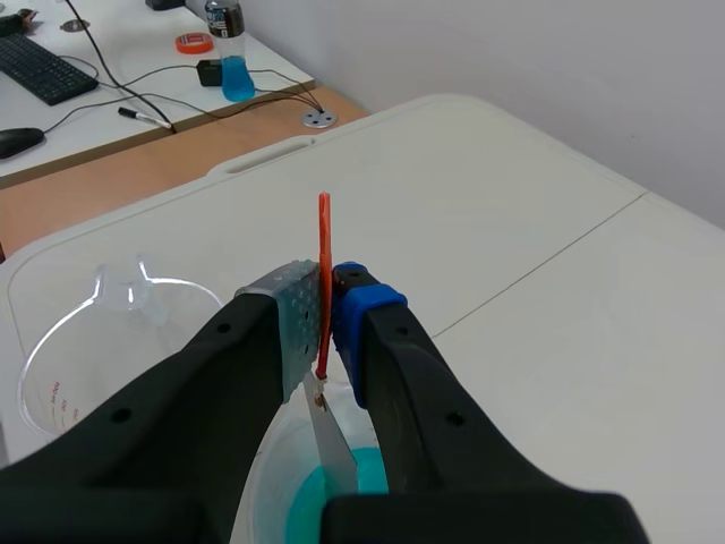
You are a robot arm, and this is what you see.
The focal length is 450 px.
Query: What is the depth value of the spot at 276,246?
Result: It's about 37.4 cm away.
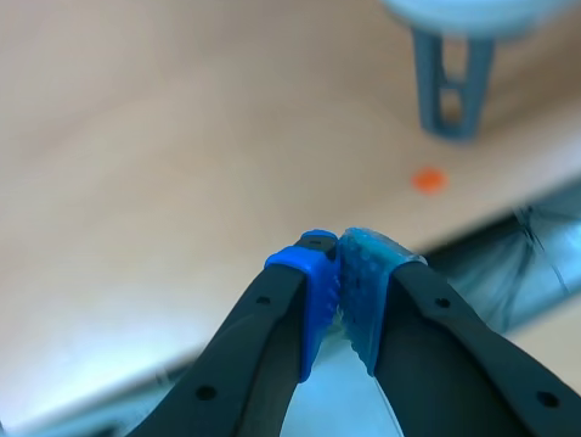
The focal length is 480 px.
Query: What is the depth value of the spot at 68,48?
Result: It's about 52.5 cm away.
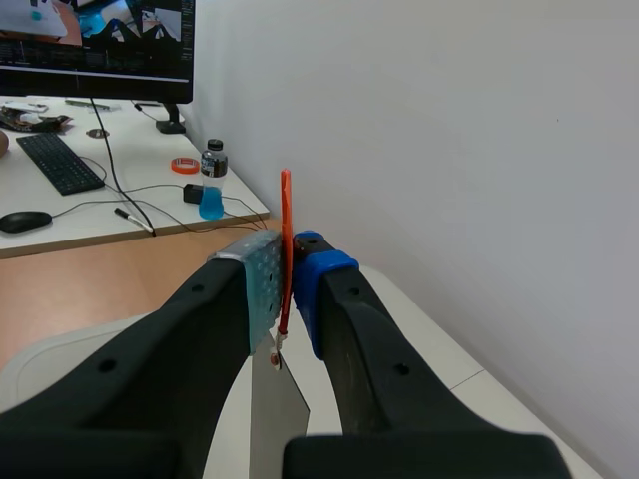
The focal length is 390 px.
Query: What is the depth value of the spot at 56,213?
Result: It's about 95.9 cm away.
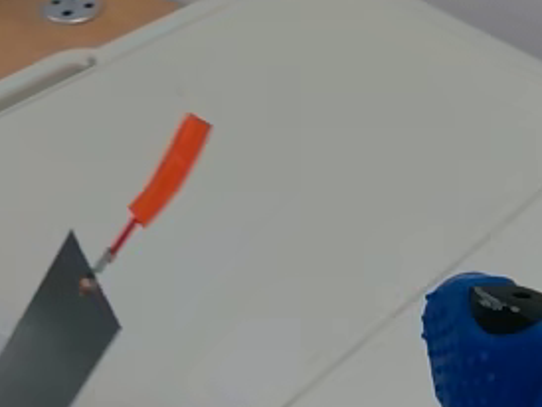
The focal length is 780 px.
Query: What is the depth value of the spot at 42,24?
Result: It's about 90.7 cm away.
